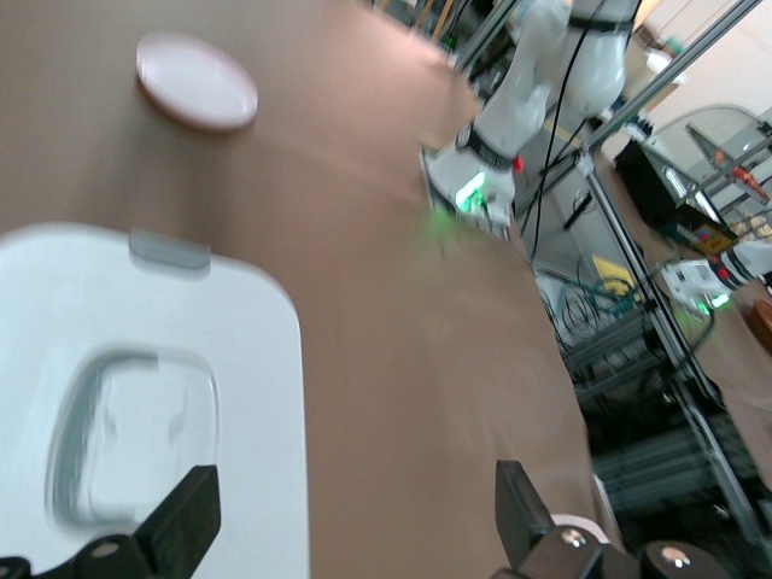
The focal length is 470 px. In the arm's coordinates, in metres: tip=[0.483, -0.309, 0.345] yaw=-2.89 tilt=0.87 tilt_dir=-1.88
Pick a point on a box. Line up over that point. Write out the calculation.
Box: pixel (145, 398)
Spot straight below the gripper: (169, 566)
Offset right in the image: about -0.064 m
Offset up in the image: about 0.093 m
Image right, in the arm's axes = (cos(yaw), sin(yaw)) = (cos(-2.89), sin(-2.89)) = (-0.969, -0.249)
Image up, in the arm's axes = (-sin(yaw), cos(yaw)) = (0.249, -0.969)
Move = offset right * image right + offset up * image up = -0.064 * (-0.969, -0.249) + 0.093 * (0.249, -0.969) = (0.085, -0.074) m
Target = tip + move = (0.483, -0.309) + (0.085, -0.074) = (0.568, -0.383) m
Distance to move = sqrt(0.085^2 + (-0.074)^2) = 0.113 m
Lined up before moving (within 0.02 m)? 0.113 >= 0.02, so no
